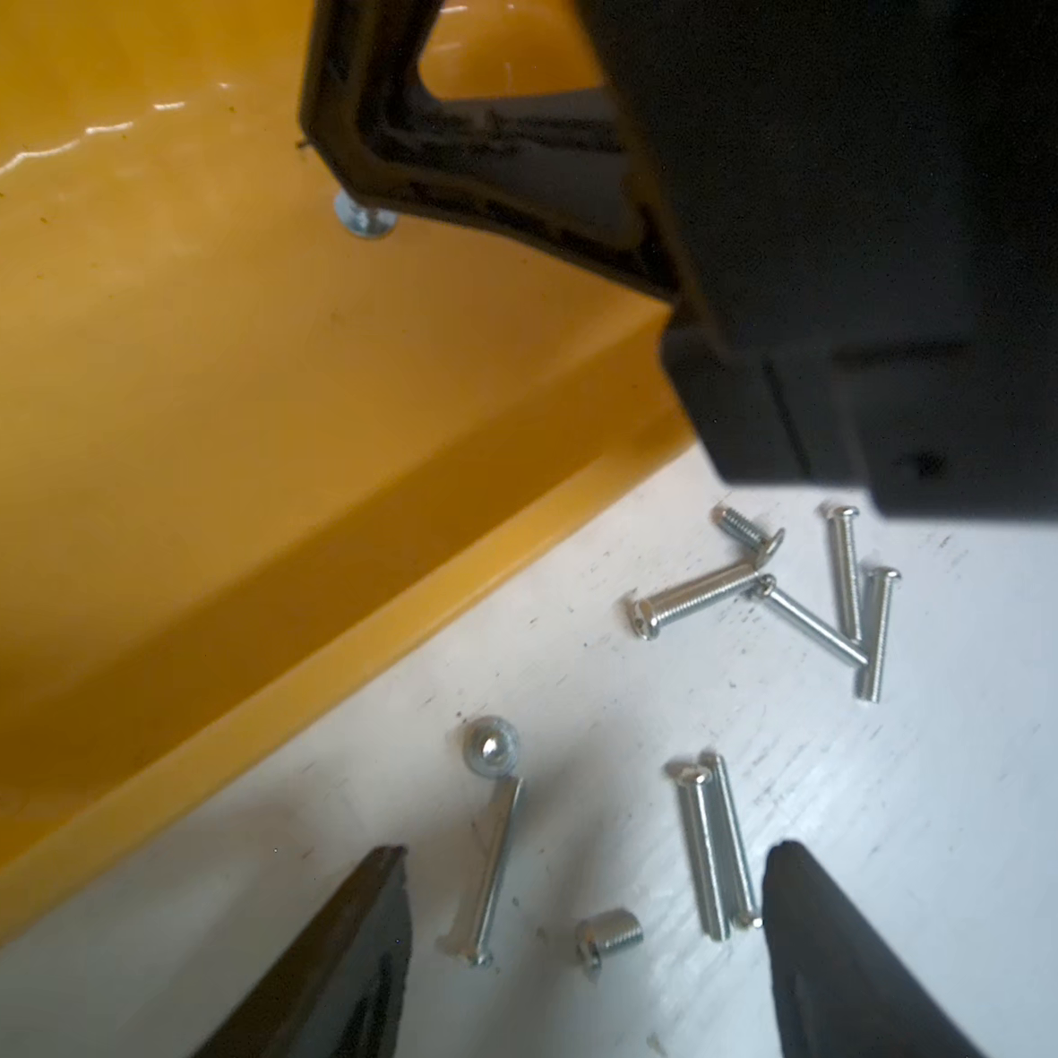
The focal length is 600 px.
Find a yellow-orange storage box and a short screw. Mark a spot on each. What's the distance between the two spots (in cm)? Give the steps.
Yellow-orange storage box: at (21, 419), depth ~ 12.7 cm
Short screw: at (609, 939), depth ~ 12.3 cm
Difference in the image plane ~ 16.0 cm
Depth difference = 12.7 - 12.3 = 0.4 cm
Distance = sqrt(difference in the image plane**2 + depth difference**2) = sqrt(16.0**2 + 0.4**2) = 16.0 cm
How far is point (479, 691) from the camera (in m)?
0.133
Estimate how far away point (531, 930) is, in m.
0.122
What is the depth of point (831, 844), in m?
0.139
